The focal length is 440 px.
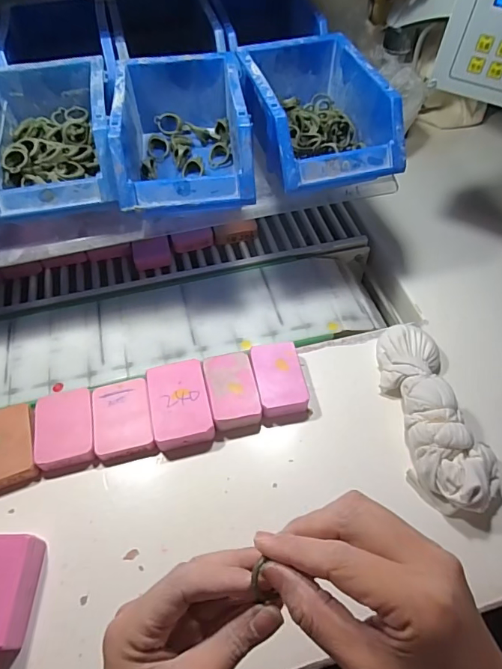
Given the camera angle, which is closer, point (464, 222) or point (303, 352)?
point (303, 352)

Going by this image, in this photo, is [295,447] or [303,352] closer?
[295,447]

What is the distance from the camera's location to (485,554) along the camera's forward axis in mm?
351

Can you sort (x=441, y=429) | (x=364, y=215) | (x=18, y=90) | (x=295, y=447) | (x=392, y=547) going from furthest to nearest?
(x=364, y=215)
(x=18, y=90)
(x=295, y=447)
(x=441, y=429)
(x=392, y=547)

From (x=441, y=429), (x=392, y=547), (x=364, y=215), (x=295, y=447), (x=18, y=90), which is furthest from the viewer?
(x=364, y=215)

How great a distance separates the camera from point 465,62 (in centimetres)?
40.7

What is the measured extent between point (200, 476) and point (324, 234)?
1.121ft

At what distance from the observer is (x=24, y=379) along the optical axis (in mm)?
439

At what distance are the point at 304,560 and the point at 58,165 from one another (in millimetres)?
414

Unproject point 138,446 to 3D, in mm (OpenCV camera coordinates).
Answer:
(-101, 100, 392)

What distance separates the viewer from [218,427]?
1.330 feet

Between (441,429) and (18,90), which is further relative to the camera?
(18,90)

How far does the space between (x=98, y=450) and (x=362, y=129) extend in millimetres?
416

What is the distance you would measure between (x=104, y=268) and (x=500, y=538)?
1.608 ft

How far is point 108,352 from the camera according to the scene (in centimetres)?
45.6

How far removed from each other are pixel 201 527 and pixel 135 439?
0.314ft

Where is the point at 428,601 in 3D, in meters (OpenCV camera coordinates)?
(0.075, 0.112, 0.185)

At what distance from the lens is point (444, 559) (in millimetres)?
201

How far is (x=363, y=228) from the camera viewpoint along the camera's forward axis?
0.575 meters

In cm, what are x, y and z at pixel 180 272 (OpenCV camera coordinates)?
(-8.6, -7.5, 53.3)

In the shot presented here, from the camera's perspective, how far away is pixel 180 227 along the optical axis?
0.432 metres

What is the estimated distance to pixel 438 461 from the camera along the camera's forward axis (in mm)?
362

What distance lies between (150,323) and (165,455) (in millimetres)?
147
